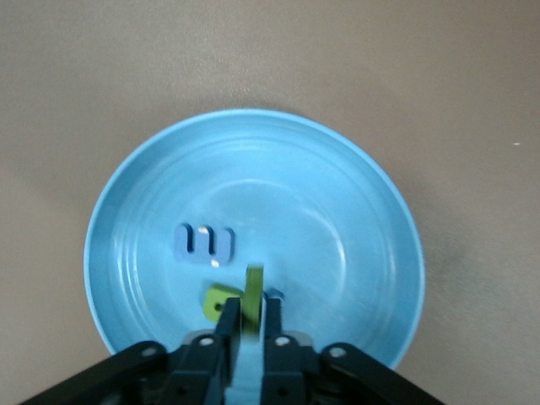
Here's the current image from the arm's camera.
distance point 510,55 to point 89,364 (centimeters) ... 33.9
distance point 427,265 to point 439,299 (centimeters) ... 2.5
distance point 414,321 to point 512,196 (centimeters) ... 9.8
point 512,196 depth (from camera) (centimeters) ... 19.8
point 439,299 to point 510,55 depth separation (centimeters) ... 2.8
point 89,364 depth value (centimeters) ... 23.5
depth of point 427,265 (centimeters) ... 20.8
